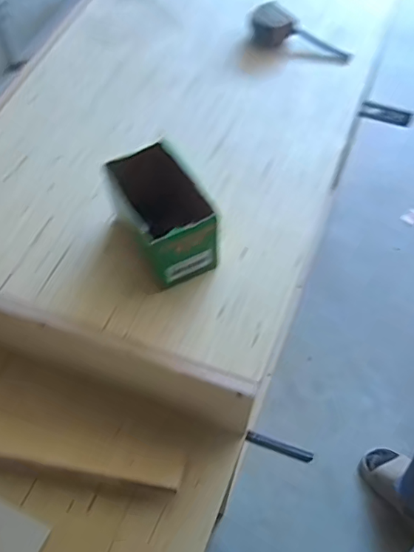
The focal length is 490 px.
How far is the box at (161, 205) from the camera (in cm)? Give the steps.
Endpoints: (131, 153), (202, 274)
Real span ≈ 16.1 cm
Apparent span = √((202 − 131)² + (274 − 153)²) = 140 px
Distance = focal length × real span ÷ apparent span = 490 × 16.1 ÷ 140 = 56.4 cm
